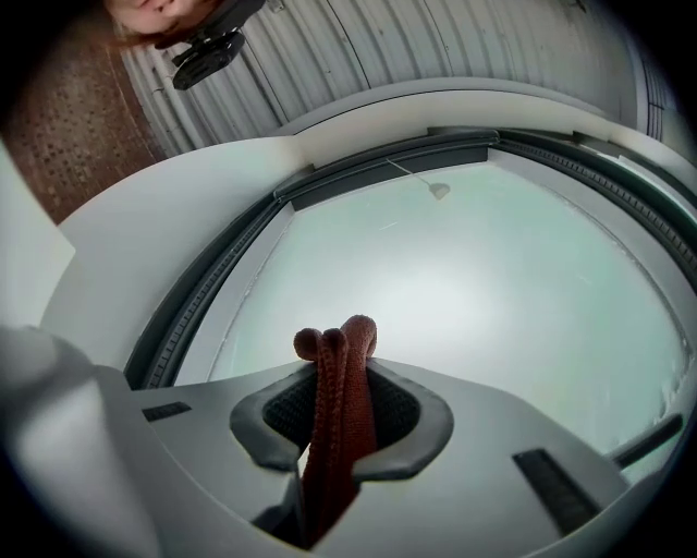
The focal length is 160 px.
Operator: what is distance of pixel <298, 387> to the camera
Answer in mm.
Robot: 70 millimetres
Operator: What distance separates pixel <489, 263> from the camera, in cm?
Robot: 17.6 centimetres
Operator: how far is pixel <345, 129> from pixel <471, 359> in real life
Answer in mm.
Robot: 1370 millimetres
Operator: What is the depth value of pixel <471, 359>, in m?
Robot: 0.118 metres
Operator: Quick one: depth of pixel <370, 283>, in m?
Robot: 0.227 metres
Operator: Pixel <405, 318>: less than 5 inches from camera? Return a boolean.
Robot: False
